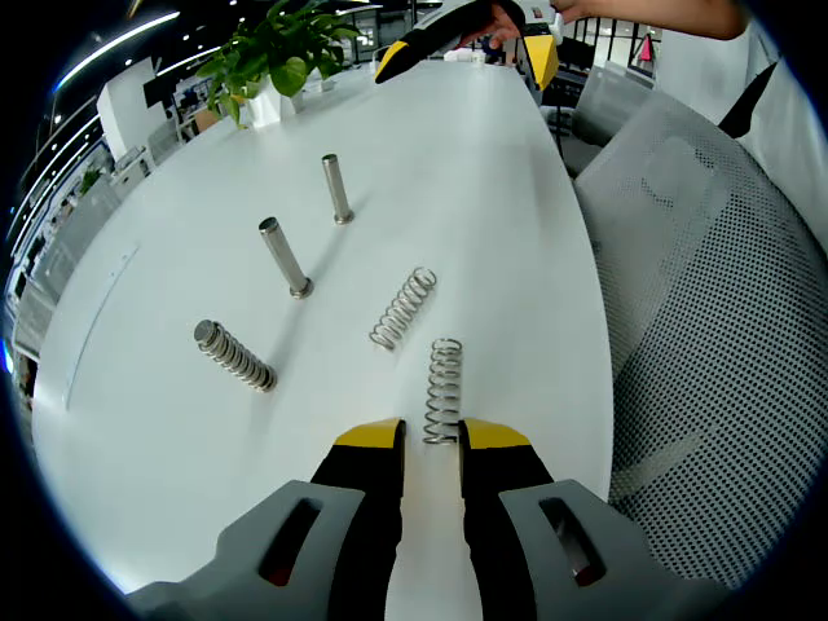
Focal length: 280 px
> Answer true or false: the spring is to the left of the loaded pin.
Options: true | false
false
> From the camera's view, would pushing the spring on its right side make it slide toward the loaded pin?
Options: yes | no
yes
